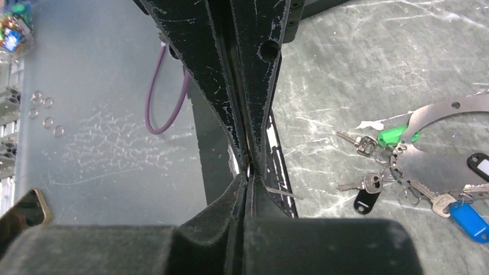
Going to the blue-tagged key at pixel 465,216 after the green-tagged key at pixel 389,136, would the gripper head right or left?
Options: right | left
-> right
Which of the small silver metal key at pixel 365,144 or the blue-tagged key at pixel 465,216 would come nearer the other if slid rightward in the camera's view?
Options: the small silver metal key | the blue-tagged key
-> the small silver metal key
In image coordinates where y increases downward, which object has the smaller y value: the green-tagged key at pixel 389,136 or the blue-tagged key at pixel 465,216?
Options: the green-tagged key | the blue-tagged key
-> the green-tagged key
